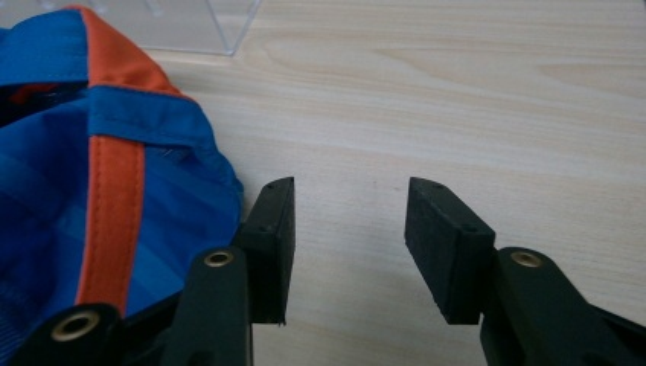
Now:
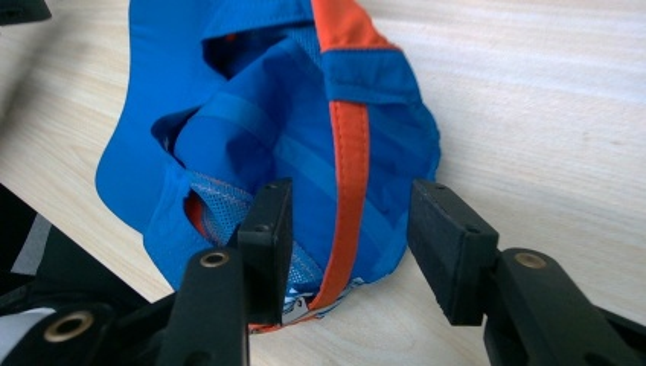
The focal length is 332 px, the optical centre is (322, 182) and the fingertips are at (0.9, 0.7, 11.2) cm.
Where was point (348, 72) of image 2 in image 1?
[121, 110]
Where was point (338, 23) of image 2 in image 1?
[118, 66]
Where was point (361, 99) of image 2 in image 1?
[136, 138]
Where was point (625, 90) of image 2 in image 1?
[396, 147]
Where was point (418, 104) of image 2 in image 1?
[211, 151]
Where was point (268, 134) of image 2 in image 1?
[46, 203]
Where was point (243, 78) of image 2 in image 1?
[9, 132]
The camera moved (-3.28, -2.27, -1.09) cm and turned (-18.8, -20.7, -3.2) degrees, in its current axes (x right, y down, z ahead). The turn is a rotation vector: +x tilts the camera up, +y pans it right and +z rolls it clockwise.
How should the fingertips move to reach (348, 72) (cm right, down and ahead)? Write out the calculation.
In image 1: (121, 110)
Lens distortion: small
Corrected for the turn = (121, 110) rotated by (18.8, 20.7, 3.2) degrees = (253, -7)
Disparity in x = 253 - 348 = -95 px
Pixels from centre = 253 - 322 = -69 px
Depth = (focal length * move right - pixels from centre * move ahead) / disparity = (332 * (-3.28) - (-69) * (-1.09)) / (-95) = (-1088.96 - 75.21) / (-95) = -1164.17 / (-95) = 12.3 cm
Right of the camera = (x - centre x) * depth / focal length = (348 - 322) * 12.3 / 332 = 1.0 cm
Down from the camera = (y - centre y) * depth / focal length = (72 - 182) * 12.3 / 332 = -4.1 cm
From the fingertips = (right, down, depth) - fingertips = (1.0, -4.1, 12.3) - (0.9, 0.7, 11.2) = (0.1, -4.8, 1.1) cm
Between the fingers? no
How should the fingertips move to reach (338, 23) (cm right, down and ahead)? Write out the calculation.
In image 1: (118, 66)
Lens distortion: small
Corrected for the turn = (118, 66) rotated by (18.8, 20.7, 3.2) degrees = (247, -57)
Disparity in x = 247 - 338 = -91 px
Pixels from centre = 247 - 322 = -75 px
Depth = (focal length * move right - pixels from centre * move ahead) / disparity = (332 * (-3.28) - (-75) * (-1.09)) / (-91) = (-1088.96 - 81.75) / (-91) = -1170.71 / (-91) = 12.9 cm
Right of the camera = (x - centre x) * depth / focal length = (338 - 322) * 12.9 / 332 = 0.6 cm
Down from the camera = (y - centre y) * depth / focal length = (23 - 182) * 12.9 / 332 = -6.2 cm
From the fingertips = (right, down, depth) - fingertips = (0.6, -6.2, 12.9) - (0.9, 0.7, 11.2) = (-0.3, -6.9, 1.7) cm
Between the fingers? no
